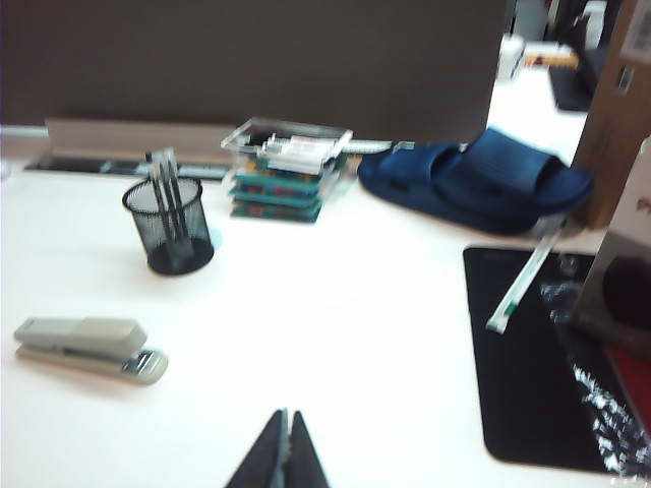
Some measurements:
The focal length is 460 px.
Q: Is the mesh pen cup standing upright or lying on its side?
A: The mesh pen cup is standing upright.
Q: how far is it the stapler at <90, 350> to the spot at <444, 290>
Roughly is fine.
A: around 15 inches
Q: Please report how much more distance separates the camera from the spot at <304, 196> than from the stapler at <90, 350>. Roughly is fine.
A: around 7 inches
Q: I'm wondering how far the black mat at <539, 356> is from the spot at <395, 180>. Roughly is fine.
A: around 12 inches
Q: Which is closer: the spot at <477, 433>, the spot at <444, 290>?
A: the spot at <477, 433>
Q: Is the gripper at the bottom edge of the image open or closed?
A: The gripper appears to be closed or very nearly closed.
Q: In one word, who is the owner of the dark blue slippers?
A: Unknown
